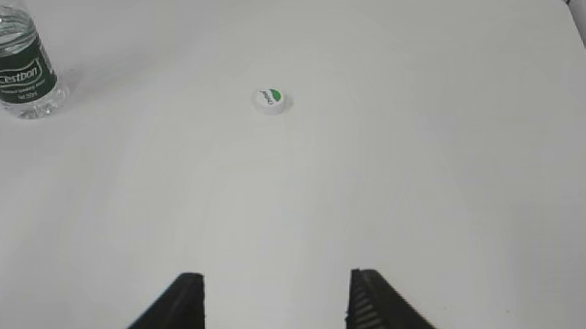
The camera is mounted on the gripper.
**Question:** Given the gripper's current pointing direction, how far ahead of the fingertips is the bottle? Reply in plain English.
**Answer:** For the fingertips to be even with the bottle, the arm must advance 13.1 in.

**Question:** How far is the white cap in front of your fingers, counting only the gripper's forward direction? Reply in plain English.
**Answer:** In the pointing direction, the distance still to close between the jaws and the white cap is 15.6 in.

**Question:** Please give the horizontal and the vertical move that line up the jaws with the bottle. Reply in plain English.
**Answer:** Aiming the tool tip at the bottle without moving forward requires 8.8 in to the left and 0.9 in up.

